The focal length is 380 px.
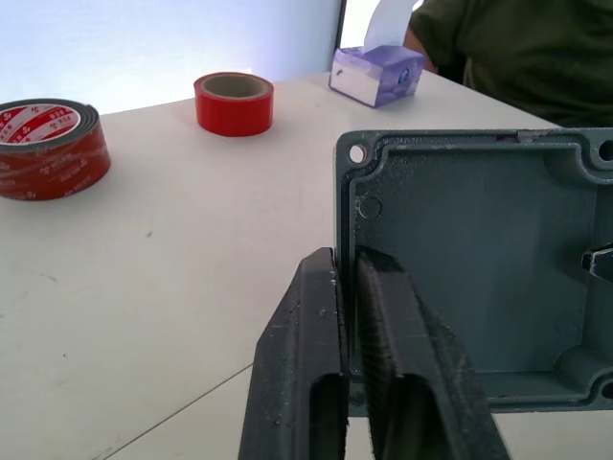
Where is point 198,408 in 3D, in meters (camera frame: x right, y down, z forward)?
(-0.061, 0.099, 0.209)

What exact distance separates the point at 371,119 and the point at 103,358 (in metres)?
0.437

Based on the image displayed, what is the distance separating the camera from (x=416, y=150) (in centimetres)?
9.1

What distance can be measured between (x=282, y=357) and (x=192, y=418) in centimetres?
17.6

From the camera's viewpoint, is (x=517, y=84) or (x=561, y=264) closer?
(x=561, y=264)

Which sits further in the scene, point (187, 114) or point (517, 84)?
point (517, 84)

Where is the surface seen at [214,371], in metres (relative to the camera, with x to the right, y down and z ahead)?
(-0.057, 0.085, 0.227)

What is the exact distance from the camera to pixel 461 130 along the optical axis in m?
0.091

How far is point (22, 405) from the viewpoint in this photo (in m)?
0.200

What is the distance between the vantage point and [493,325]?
10.5 centimetres

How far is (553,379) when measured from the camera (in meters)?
0.103

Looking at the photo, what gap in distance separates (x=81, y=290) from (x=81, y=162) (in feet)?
0.409

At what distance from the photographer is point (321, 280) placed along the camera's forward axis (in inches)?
3.03

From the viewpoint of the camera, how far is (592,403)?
0.097 meters

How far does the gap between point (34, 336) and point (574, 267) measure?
10.94 inches

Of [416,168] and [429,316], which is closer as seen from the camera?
[429,316]

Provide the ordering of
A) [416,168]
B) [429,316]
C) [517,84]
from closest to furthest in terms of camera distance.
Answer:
[429,316]
[416,168]
[517,84]

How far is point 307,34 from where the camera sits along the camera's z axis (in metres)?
0.863

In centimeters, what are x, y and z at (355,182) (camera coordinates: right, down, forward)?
(1.1, -1.1, 9.0)

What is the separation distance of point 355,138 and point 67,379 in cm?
22.1

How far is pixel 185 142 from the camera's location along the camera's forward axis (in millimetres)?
425

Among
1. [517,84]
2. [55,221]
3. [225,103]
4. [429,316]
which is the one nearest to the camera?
[429,316]
